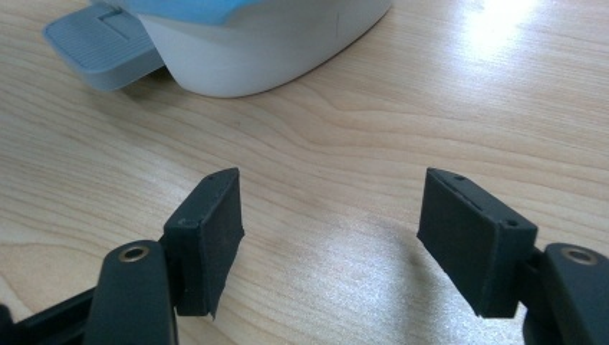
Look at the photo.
Could you check if the spot at pixel <425, 291> is closer to the camera than 5.1 centimeters? True or false?
Answer: False
Depth estimate for the spot at pixel <517, 329>, please. A rough figure will do.
Answer: Approx. 10 centimeters
Check whether the spot at pixel <520, 209> lies at a greater depth than the spot at pixel <138, 168>. True or false?
Answer: False
What is the Euclidean distance between the spot at pixel <517, 329> and the spot at pixel <437, 304>? A rough figure will do.
Answer: Approx. 2 centimeters
